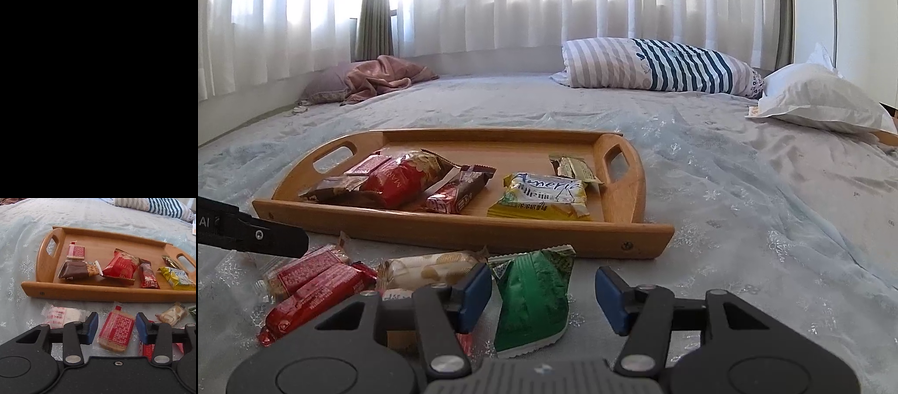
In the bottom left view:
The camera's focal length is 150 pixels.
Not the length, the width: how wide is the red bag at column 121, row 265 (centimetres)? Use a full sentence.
A grasp on the red bag at column 121, row 265 requires a jaw opening of about 4.5 cm.
